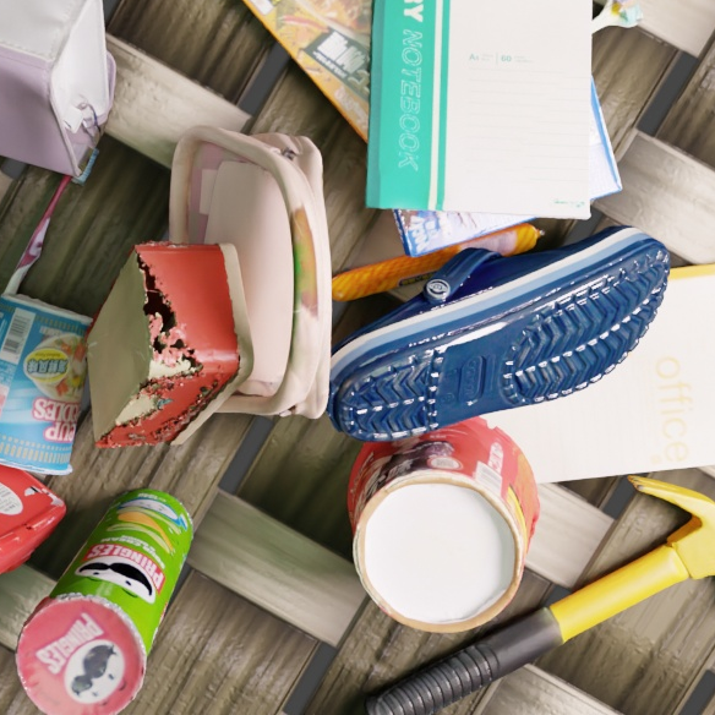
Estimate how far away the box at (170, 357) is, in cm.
69.9
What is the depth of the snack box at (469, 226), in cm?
77.6
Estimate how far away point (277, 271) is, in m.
0.65
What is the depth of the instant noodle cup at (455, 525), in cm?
76.2
